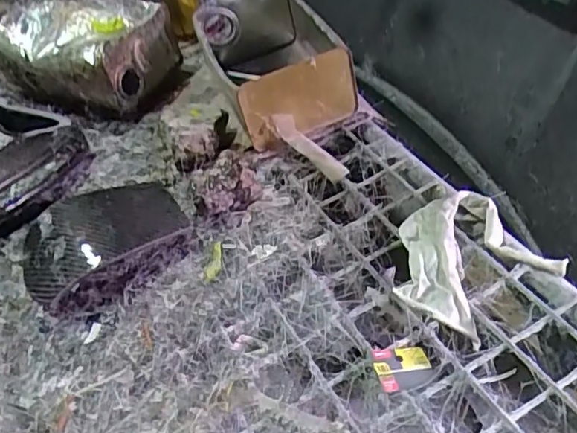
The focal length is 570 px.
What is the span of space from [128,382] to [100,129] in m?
0.48

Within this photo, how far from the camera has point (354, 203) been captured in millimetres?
706

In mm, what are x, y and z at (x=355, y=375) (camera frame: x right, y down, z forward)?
(62, 146, 517)

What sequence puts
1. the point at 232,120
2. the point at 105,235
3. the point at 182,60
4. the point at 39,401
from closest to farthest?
the point at 39,401 → the point at 105,235 → the point at 232,120 → the point at 182,60

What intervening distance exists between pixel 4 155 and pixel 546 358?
66.8cm

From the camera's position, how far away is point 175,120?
0.82 m

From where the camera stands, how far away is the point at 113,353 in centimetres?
57.2

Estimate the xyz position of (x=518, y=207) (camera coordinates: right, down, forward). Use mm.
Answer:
(560, -23, 1345)

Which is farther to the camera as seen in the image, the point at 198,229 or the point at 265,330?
the point at 198,229

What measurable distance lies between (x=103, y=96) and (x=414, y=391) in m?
0.66

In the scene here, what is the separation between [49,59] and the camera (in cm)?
87.3

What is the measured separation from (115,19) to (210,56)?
15.6cm

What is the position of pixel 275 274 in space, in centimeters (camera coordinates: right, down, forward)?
(-1.4, 6.4, 62.2)

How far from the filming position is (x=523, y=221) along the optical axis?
1377 mm

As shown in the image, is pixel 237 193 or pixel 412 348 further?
pixel 237 193

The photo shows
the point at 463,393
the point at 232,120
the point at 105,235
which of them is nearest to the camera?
the point at 463,393

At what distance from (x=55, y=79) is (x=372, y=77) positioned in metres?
1.22

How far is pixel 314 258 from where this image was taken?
642 millimetres

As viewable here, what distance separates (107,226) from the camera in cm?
65.2

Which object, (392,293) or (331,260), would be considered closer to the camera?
(392,293)

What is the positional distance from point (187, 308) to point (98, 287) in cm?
11.4

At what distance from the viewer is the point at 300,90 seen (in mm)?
757

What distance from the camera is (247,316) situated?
588mm
